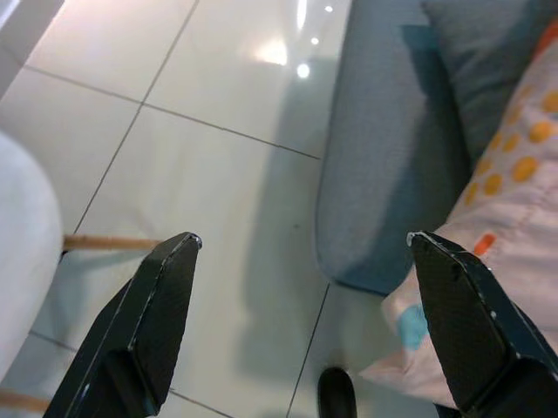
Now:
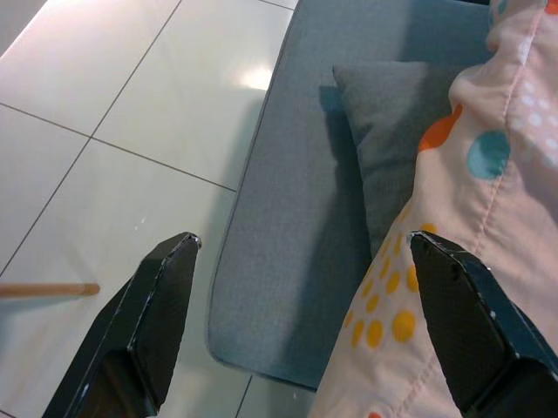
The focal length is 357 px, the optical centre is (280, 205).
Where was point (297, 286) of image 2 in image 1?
[401, 209]
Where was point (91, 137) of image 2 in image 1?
[142, 103]
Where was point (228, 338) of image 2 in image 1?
[340, 258]
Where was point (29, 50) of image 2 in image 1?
[73, 20]
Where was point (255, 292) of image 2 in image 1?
[362, 216]
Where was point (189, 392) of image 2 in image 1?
[261, 337]
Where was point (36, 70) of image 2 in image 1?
[82, 40]
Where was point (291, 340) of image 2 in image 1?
[400, 257]
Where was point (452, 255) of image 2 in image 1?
on the gripper
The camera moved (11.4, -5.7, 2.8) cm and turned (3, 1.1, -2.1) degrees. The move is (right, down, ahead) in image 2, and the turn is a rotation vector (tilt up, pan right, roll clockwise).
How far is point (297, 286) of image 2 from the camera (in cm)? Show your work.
Match in image 1: (401, 209)
Lens distortion: small
Corrected for the turn = (401, 209) rotated by (-3, -1.1, 2.1) degrees = (393, 232)
Shift in x = 393 - 297 = 96 px
Pixels from centre = 393 - 280 = 113 px
Depth = (focal length × move right - pixels from centre × move ahead) / shift = (357 × 11.4 - 113 × 2.8) / 96 = (4069.8 - 316.4) / 96 = 3753.4 / 96 = 39.1 cm
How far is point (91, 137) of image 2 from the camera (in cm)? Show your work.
Match in image 1: (142, 103)
Lens distortion: small
Corrected for the turn = (142, 103) rotated by (-3, -1.1, 2.1) degrees = (140, 117)
Shift in x = 140 - 91 = 49 px
Pixels from centre = 140 - 280 = -140 px
Depth = (focal length × move right - pixels from centre × move ahead) / shift = (357 × 11.4 - (-140) × 2.8) / 49 = (4069.8 - (-392)) / 49 = 4461.8 / 49 = 91.1 cm
